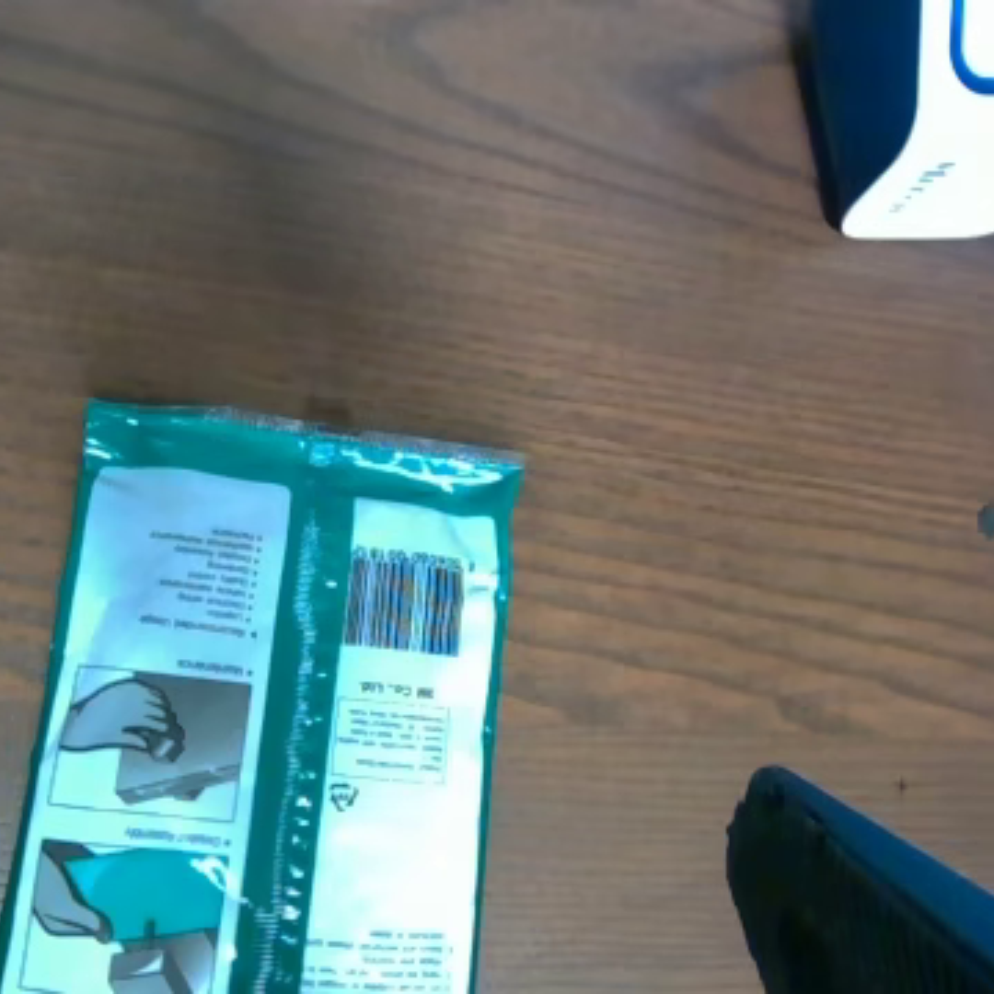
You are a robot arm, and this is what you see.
Lateral shift needed to align the end effector with the barcode (mm)? A rough figure will do. right: 12
What is the remaining forward travel for the fingers to reach the barcode (mm)? A rough figure will do. Number only. 167
